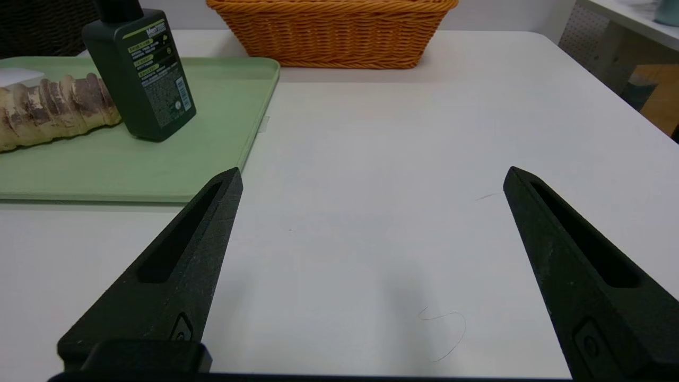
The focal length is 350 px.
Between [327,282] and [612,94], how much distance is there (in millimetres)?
410

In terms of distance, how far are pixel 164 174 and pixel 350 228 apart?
0.548 feet

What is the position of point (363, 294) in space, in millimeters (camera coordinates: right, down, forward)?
(12, 61, 207)

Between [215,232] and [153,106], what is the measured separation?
262mm

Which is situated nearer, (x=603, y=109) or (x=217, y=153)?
(x=217, y=153)

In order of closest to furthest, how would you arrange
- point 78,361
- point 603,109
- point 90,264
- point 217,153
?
point 78,361 < point 90,264 < point 217,153 < point 603,109

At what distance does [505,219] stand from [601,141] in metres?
0.163

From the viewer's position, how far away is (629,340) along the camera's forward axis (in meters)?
0.063

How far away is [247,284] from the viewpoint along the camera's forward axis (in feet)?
0.700

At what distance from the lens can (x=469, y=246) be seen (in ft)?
0.766

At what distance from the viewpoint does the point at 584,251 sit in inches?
3.38

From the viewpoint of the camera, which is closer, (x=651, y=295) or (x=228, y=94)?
(x=651, y=295)

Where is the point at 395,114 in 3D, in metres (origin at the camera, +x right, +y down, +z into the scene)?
(0.056, -0.083, 0.363)

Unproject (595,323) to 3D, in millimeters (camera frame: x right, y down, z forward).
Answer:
(54, 28, 72)

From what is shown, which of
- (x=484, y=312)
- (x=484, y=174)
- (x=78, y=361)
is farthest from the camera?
(x=484, y=174)

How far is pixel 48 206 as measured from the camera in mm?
263

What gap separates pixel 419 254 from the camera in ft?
0.752

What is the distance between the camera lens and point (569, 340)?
0.081 m

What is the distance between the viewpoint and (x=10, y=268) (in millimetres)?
222

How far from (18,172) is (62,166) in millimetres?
33

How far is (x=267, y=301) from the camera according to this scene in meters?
0.204

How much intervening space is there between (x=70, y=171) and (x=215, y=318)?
20.7 centimetres

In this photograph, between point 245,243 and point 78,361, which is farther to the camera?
point 245,243
